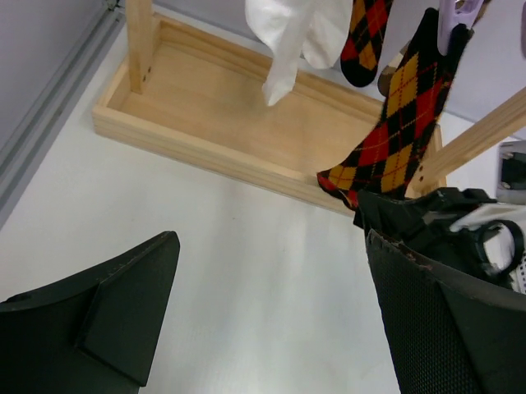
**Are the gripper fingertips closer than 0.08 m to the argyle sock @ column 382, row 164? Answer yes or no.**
No

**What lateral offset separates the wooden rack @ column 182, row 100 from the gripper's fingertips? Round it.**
Left: 0.15 m

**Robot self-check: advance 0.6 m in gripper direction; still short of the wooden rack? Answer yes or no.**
No

